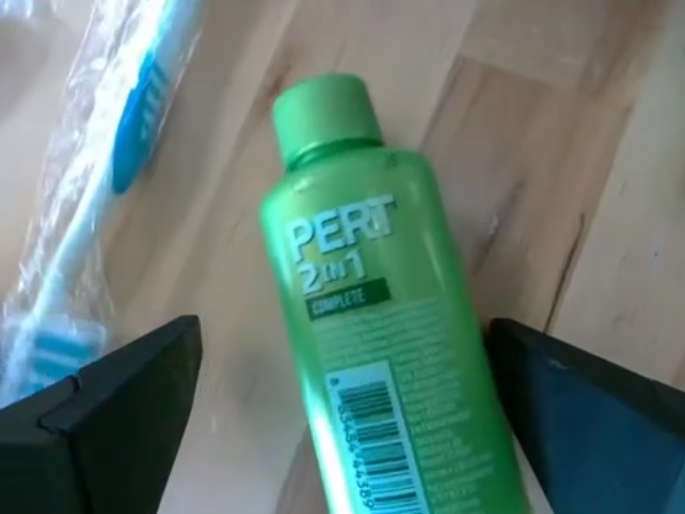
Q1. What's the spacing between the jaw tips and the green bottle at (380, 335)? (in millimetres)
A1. 25 mm

